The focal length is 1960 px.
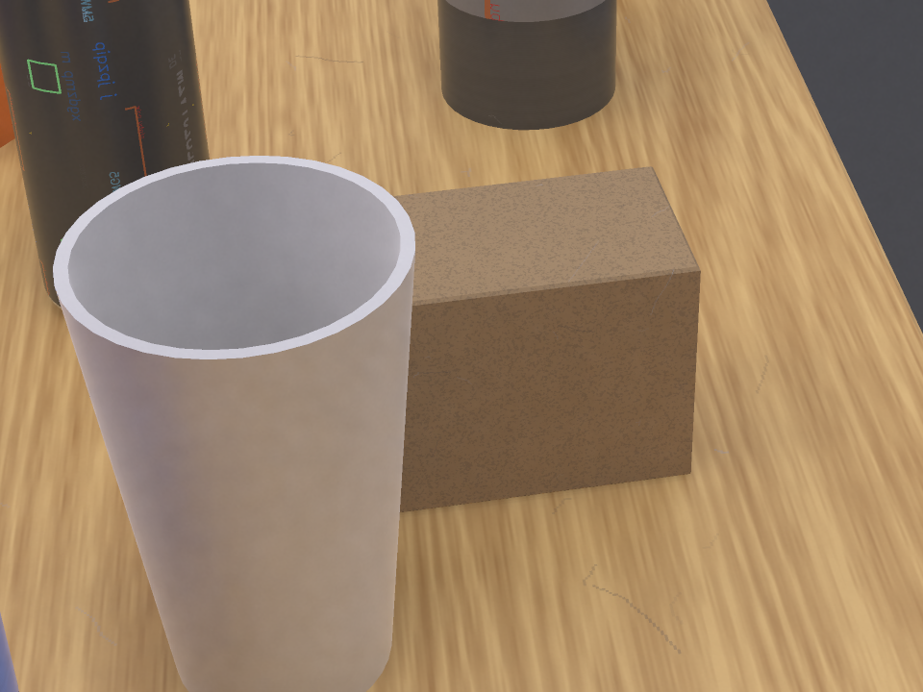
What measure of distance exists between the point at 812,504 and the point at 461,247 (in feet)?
0.367

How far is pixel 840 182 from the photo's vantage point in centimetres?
61.9

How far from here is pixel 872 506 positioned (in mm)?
496

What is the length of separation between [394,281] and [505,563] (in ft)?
0.397

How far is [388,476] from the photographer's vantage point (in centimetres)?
41.6

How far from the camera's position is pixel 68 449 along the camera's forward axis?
1.724 feet

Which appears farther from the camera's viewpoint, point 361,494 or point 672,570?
point 672,570

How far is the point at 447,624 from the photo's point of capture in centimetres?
46.8

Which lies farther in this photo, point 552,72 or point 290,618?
point 552,72

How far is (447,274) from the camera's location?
1.543 feet

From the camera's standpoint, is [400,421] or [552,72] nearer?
[400,421]

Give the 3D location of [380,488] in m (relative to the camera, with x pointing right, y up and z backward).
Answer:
(-0.017, -0.030, -0.413)

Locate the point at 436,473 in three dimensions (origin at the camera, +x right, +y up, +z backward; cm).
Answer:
(-0.6, -3.2, -49.4)

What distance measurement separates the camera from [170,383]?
0.374 metres

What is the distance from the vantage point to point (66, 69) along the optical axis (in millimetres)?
515

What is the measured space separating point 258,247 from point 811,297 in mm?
200

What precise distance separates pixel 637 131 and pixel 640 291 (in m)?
0.188

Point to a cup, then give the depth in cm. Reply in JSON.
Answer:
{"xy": [256, 431], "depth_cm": 38.1}
